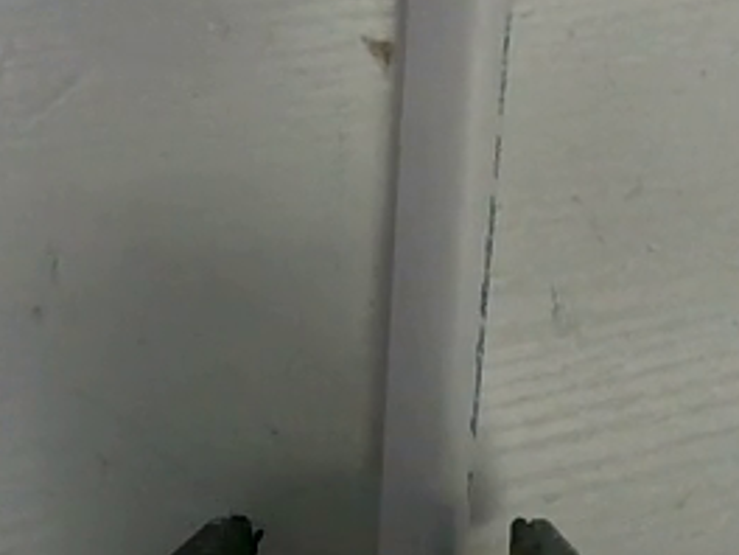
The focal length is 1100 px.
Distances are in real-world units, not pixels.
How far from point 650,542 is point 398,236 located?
0.208 feet

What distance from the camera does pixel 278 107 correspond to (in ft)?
0.463

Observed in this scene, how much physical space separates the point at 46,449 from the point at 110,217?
0.032 m

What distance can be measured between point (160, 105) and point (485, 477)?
6.8 cm

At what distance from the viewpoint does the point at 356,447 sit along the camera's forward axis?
0.500 feet

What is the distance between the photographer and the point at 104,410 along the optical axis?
14.6 centimetres

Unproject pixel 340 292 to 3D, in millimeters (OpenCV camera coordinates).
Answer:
(-4, 2, 147)

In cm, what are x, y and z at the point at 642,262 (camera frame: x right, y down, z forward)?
(3.9, -0.2, 15.3)

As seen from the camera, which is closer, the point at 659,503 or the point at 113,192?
the point at 113,192

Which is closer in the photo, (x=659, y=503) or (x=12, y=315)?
(x=12, y=315)

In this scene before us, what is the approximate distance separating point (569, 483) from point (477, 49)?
6.4 cm

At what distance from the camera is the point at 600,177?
5.90 inches

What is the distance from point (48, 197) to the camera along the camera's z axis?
0.139 meters

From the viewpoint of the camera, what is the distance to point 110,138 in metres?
0.139

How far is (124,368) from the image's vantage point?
145mm

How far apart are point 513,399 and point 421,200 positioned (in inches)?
1.29

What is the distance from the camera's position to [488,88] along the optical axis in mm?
140

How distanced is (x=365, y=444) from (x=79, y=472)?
0.126 feet

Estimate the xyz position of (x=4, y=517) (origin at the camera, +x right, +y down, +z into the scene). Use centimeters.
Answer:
(-4.8, 3.2, 14.6)

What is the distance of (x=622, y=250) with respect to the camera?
0.153m
